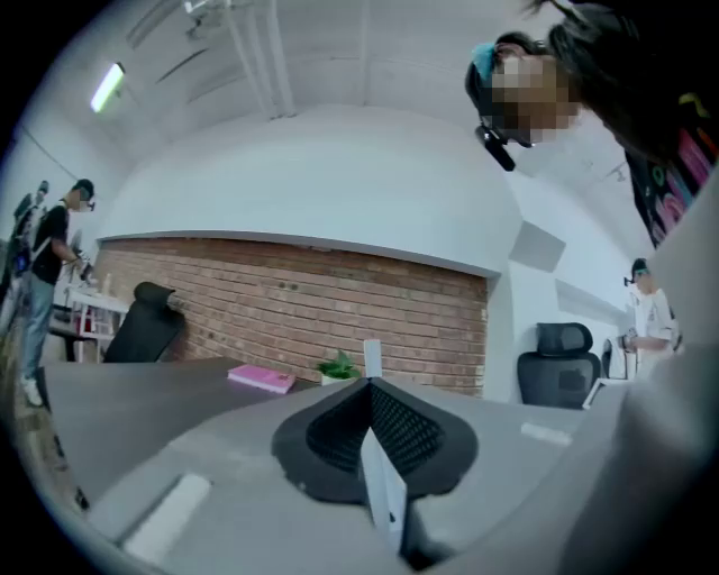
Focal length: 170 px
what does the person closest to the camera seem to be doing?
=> they seem to be leaning over a grey table while working with a hand-held gripper.
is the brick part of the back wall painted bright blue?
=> no, the bricks are reddish-brown
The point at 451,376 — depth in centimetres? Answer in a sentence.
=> Its depth is about 75.1 centimeters.
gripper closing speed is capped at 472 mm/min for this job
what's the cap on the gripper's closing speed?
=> 472 mm/min
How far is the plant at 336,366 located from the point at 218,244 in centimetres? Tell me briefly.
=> About 109.8 centimeters.
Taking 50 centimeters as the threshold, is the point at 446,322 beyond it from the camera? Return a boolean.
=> true
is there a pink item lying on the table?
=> yes, a flat pink one
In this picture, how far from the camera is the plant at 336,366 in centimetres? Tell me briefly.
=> About 58.0 centimeters.
